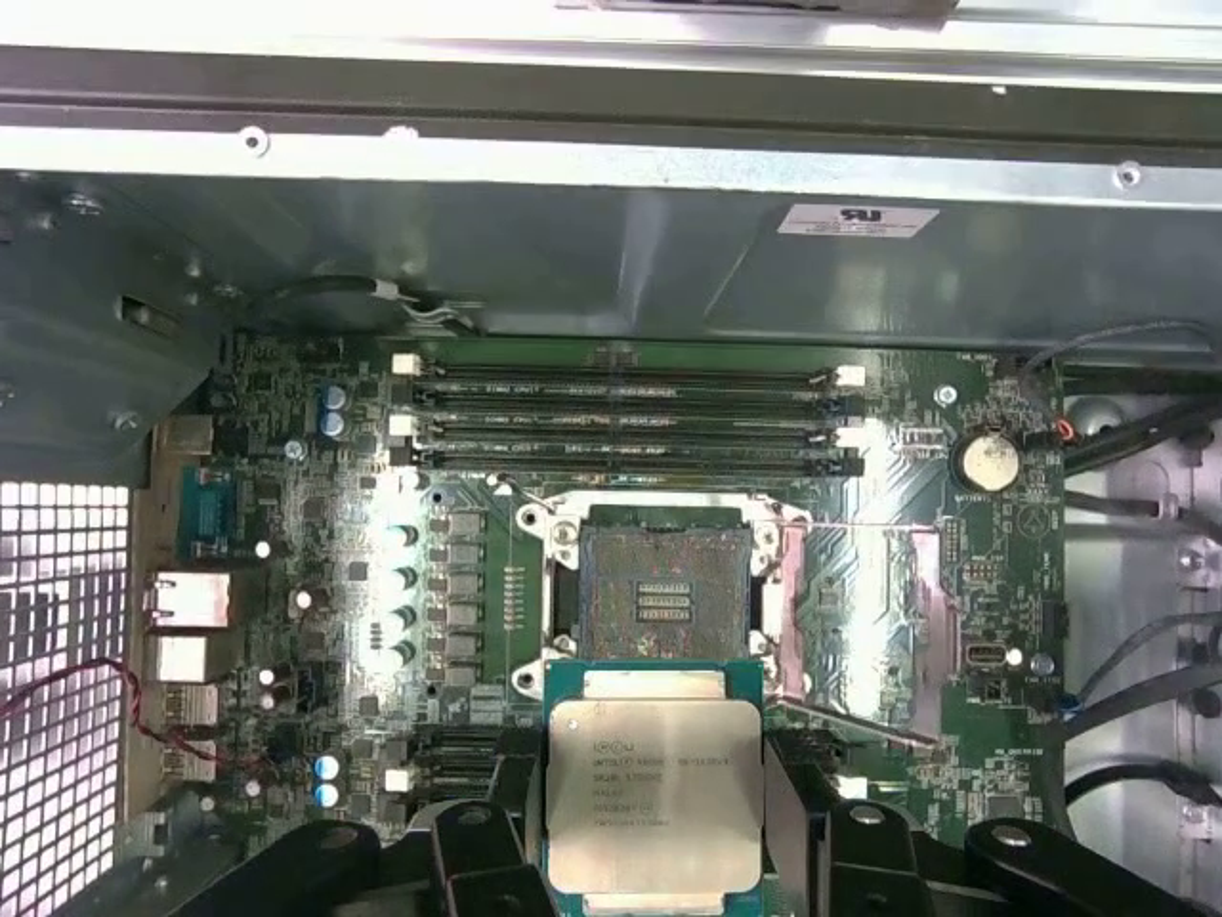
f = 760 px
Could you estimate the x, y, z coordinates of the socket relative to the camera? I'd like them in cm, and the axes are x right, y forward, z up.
(1.5, 26.1, -4.1)
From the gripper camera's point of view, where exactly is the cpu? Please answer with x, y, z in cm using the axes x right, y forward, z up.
(0.8, 14.5, -6.0)
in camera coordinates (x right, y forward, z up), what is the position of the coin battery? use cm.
(13.3, 26.3, 0.3)
